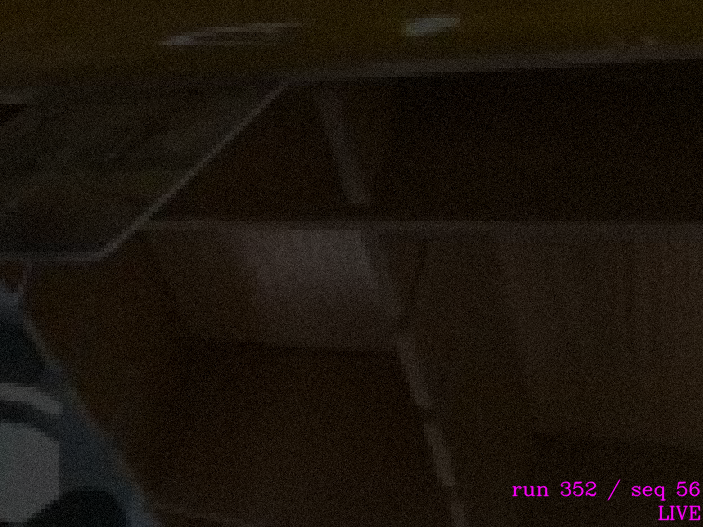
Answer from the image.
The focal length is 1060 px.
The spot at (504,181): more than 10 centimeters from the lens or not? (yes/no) Yes
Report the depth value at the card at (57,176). 16.3 centimeters
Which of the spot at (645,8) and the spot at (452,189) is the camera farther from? The spot at (452,189)
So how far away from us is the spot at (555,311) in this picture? 25.2 centimeters
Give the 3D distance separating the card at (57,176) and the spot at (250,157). 5.2 centimeters
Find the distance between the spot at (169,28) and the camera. 18.6 centimeters
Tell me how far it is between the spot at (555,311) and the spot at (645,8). 11.4 centimeters
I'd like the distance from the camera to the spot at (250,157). 20.7 centimeters
